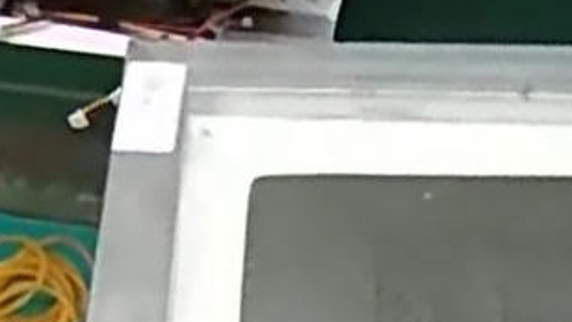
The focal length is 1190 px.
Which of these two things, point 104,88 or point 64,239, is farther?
point 104,88

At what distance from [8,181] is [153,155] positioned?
6.7cm

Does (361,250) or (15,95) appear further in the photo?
(15,95)

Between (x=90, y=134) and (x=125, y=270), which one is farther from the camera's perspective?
(x=90, y=134)

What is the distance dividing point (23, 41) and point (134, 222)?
5.61 inches

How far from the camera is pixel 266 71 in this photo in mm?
519

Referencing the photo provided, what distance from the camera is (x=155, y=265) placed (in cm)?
45.3

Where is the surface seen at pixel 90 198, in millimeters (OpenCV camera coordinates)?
(-82, 15, 494)

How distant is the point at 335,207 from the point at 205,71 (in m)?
0.082

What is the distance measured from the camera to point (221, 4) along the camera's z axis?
0.547 meters

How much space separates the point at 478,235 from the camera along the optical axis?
49.1cm

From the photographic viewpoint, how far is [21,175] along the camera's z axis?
509 millimetres

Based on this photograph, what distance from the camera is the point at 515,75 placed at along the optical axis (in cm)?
50.5

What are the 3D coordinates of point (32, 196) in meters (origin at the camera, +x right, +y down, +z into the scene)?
(-0.108, 0.015, 0.503)

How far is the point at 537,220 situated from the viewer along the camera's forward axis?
498 millimetres

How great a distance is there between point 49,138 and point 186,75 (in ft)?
0.222

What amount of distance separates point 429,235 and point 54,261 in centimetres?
15.2

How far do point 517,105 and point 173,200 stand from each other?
14.8 cm

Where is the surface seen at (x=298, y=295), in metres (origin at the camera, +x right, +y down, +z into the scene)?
(0.005, 0.053, 0.471)

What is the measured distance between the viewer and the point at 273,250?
1.586ft

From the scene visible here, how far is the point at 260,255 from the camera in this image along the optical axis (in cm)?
48.2
